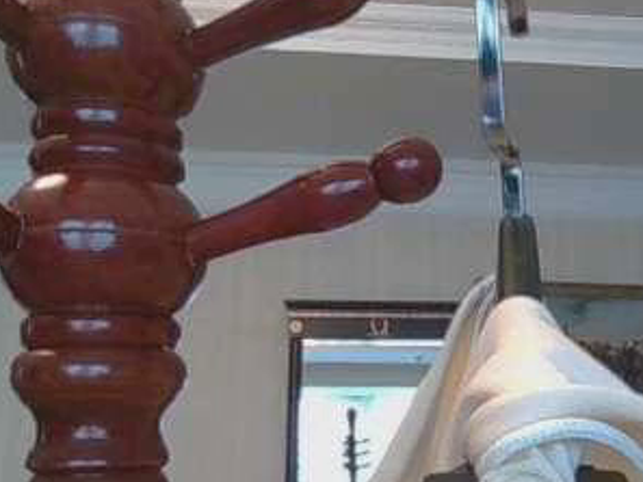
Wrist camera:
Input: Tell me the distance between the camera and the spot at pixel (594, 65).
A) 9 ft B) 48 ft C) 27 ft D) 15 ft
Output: A) 9 ft
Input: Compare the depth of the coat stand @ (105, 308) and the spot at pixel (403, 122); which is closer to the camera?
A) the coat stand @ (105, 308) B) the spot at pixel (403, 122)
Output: A) the coat stand @ (105, 308)
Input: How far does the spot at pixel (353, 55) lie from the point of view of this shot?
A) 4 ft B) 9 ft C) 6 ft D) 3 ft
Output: B) 9 ft
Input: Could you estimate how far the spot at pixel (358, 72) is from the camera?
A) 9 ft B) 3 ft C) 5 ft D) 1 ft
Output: A) 9 ft
